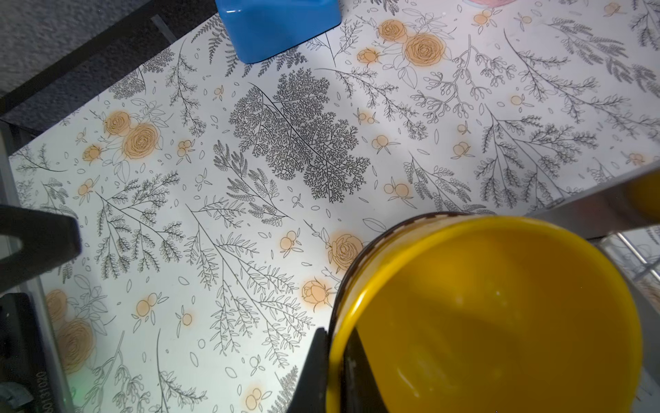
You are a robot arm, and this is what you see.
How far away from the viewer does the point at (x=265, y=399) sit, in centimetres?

It's roughly 16.7 cm from the lens.

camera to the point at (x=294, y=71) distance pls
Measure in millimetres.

The point at (x=294, y=71) sits about 244 mm away.

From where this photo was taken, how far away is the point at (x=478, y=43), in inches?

The depth is 9.0 in.

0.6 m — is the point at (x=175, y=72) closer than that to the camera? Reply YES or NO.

YES

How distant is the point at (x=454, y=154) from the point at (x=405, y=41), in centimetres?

approx 12.6 cm

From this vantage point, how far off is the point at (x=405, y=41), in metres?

Depth: 0.238 m.

